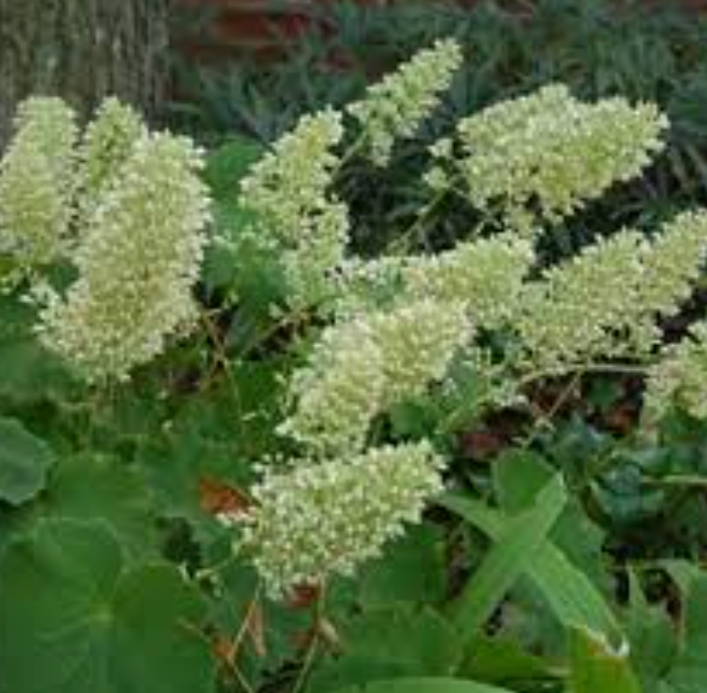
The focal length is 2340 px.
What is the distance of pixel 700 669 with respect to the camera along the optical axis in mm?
2490

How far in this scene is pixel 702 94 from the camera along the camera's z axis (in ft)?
19.5

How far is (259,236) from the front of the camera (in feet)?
9.20

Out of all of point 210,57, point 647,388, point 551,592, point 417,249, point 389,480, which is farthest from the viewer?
point 210,57

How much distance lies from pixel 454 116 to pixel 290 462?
3816 millimetres

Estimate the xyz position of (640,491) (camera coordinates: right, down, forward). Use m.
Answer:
(0.41, 0.21, 3.33)

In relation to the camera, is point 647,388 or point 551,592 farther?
point 647,388

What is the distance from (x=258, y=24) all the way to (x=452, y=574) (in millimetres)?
4320

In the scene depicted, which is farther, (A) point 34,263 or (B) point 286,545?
(A) point 34,263

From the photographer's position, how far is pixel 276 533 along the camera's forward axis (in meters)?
2.07

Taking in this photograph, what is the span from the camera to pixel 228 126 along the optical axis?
6.01 metres

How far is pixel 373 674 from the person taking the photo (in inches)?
92.4

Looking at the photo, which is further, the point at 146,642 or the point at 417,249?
the point at 417,249

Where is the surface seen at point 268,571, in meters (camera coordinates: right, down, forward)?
(-0.08, 0.20, 2.09)

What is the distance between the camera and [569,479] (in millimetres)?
3289

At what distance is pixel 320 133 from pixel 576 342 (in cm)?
38

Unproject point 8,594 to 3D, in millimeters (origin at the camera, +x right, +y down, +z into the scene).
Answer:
(-334, 241, 2273)

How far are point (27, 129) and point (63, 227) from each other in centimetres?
13

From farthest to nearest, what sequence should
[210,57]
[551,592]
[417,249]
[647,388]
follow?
1. [210,57]
2. [417,249]
3. [647,388]
4. [551,592]

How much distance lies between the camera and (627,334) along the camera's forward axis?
2.87 m

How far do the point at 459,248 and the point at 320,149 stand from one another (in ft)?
0.81

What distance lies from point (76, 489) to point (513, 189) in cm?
63

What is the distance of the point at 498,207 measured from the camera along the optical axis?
284cm
